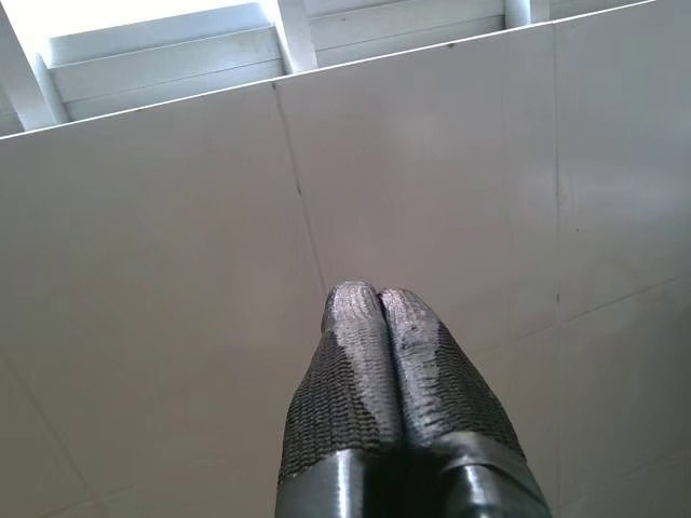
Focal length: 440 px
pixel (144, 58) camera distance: 0.290 metres
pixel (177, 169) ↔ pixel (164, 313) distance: 0.089 metres
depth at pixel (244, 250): 0.272 metres
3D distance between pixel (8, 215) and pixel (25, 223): 0.008 metres
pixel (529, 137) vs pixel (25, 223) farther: pixel (529, 137)
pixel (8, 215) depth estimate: 0.230 metres
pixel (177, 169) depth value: 0.245 metres
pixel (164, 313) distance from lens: 0.271 metres
